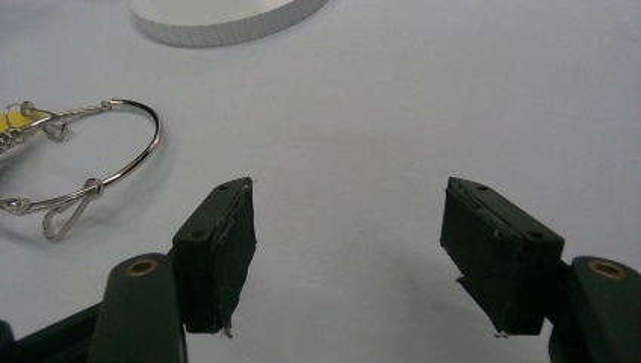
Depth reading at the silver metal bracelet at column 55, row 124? 189 mm
